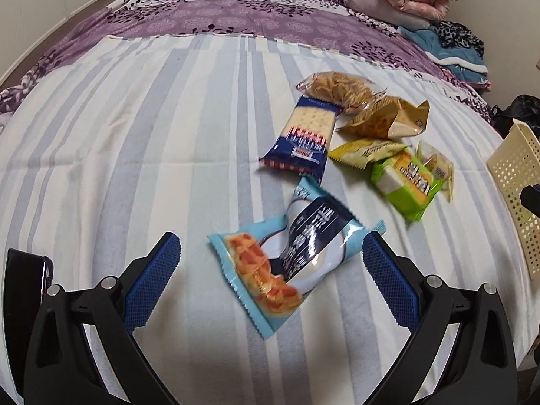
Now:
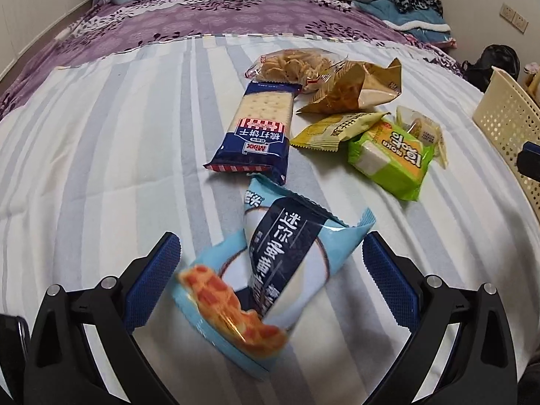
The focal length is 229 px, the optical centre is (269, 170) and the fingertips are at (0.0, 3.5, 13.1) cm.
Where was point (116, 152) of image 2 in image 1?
[176, 131]
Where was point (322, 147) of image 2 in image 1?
[352, 163]
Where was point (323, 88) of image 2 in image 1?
[361, 114]
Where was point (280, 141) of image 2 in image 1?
[322, 152]
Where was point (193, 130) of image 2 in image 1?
[248, 127]
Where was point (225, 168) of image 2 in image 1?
[275, 164]
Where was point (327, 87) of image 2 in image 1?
[365, 114]
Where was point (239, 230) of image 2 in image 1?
[279, 215]
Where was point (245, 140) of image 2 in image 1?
[294, 145]
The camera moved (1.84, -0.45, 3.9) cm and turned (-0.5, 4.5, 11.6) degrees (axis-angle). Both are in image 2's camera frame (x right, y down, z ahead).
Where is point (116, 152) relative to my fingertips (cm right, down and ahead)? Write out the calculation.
Same point in image 1: (176, 131)
Lens distortion: too large to triangulate
Estimated depth ~ 17.2 cm
Right of the camera ~ -13.7 cm
Down from the camera ~ -1.6 cm
From the fingertips = (right, down, depth) - fingertips = (-13.7, -1.6, 17.2) - (0.0, 3.5, 13.1) = (-13.7, -5.1, 4.1) cm
Between the fingers? no
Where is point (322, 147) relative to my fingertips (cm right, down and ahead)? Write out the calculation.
Same point in image 1: (352, 163)
Lens distortion: small
With the camera's turn undone = (352, 163) rotated by (0.5, -4.5, -11.6) degrees = (329, 147)
Shift in x = 329 - 322 = 7 px, too small to triangulate
Estimated depth ~ 16.2 cm
Right of the camera = (x - centre x) * depth / focal length = (322 - 269) * 16.2 / 229 = 3.7 cm
Down from the camera = (y - centre y) * depth / focal length = (147 - 170) * 16.2 / 229 = -1.6 cm
From the fingertips = (right, down, depth) - fingertips = (3.7, -1.6, 16.2) - (0.0, 3.5, 13.1) = (3.7, -5.1, 3.1) cm
Between the fingers? no
